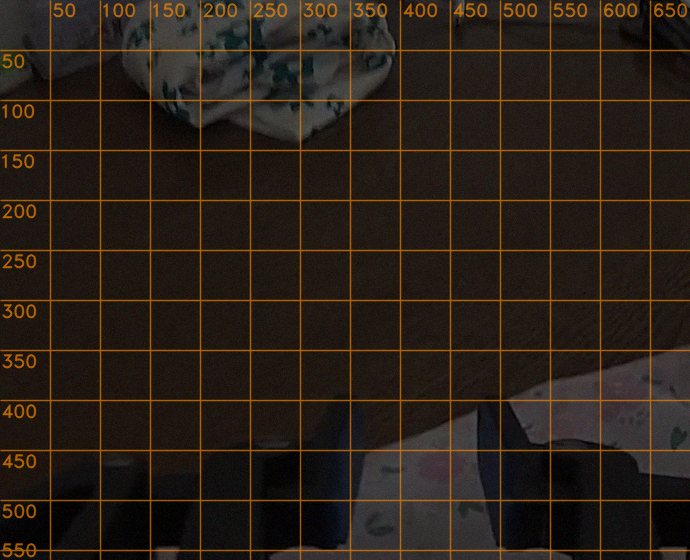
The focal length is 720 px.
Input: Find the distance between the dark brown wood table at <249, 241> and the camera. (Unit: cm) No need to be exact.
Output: approximately 34 cm
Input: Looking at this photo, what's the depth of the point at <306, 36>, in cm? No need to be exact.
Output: approximately 43 cm
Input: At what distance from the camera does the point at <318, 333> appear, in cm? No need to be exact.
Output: approximately 29 cm
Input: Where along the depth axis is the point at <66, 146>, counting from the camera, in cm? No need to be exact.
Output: approximately 44 cm
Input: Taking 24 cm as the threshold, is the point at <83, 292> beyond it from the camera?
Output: yes
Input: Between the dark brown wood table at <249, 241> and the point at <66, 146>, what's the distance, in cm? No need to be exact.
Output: approximately 19 cm
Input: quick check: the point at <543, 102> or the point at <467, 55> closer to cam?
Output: the point at <543, 102>
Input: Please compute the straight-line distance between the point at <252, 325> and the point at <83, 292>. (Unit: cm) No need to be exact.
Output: approximately 9 cm
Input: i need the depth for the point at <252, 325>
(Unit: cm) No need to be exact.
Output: approximately 30 cm
